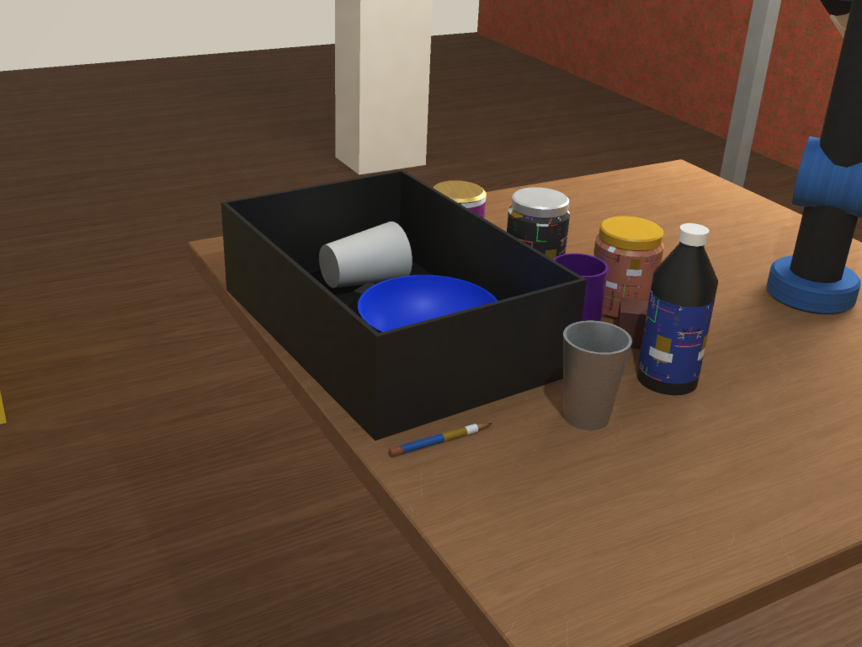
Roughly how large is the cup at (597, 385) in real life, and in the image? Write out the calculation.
Physical span ≈ 11.1 cm
Opposite edges: (597, 321), (597, 429)
Apparent span = 429 - 321 = 108 px
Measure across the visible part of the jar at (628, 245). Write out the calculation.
Physical span ≈ 10.3 cm
Opposite edges: (628, 216), (628, 297)
Apparent span = 297 - 216 = 81 px
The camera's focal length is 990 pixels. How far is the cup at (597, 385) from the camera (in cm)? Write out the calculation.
Depth = focal length · physical span / apparent span = 990 · 11.1 / 108 = 101.8 cm
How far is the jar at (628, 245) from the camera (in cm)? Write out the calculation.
Depth = focal length · physical span / apparent span = 990 · 10.3 / 81 = 125.9 cm
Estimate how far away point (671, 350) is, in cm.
106.9
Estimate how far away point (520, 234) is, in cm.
122.0
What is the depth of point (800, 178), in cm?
123.0
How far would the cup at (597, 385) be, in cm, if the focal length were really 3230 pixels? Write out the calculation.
Depth = focal length · physical span / apparent span = 3230 · 11.1 / 108 = 332.0 cm
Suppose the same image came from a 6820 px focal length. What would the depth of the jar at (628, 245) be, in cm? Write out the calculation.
Depth = focal length · physical span / apparent span = 6820 · 10.3 / 81 = 867.2 cm
